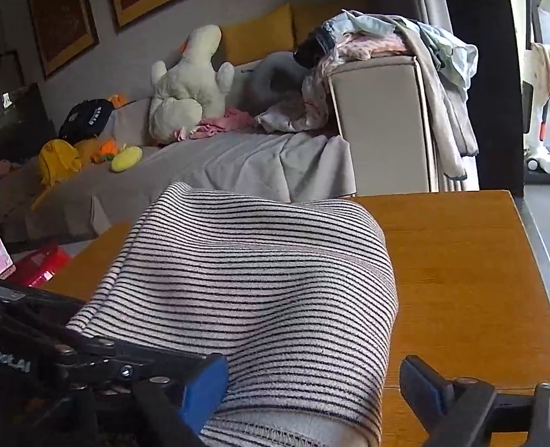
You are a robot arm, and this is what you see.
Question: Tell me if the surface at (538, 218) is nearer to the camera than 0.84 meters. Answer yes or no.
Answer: No

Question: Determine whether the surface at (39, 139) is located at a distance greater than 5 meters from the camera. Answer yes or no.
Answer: No

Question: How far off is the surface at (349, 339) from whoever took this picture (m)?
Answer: 0.14

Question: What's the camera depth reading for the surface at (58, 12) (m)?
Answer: 2.14

